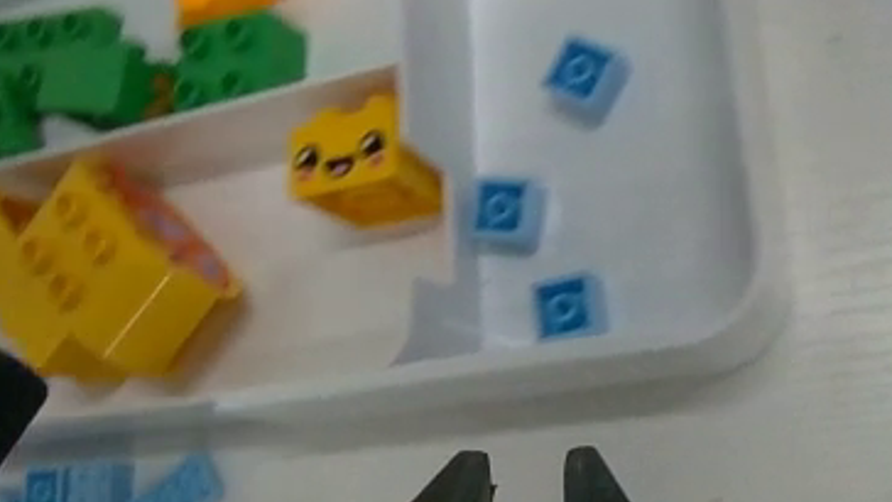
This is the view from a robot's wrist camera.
With zero at the image's left edge, would a horizontal ruler reading at the yellow face brick at (356, 172) exceed one at the small blue lego at (586, 82)?
A. yes
B. no
B.
If you faced the camera, which of your ears, left or right, would be farther from the small blue lego at (586, 82)?
A. left
B. right
B.
Which direction would be a mistaken instruction for sliding from the yellow face brick at (356, 172) over to the small blue brick at (569, 302) in this image, right or left?
A. left
B. right
A.
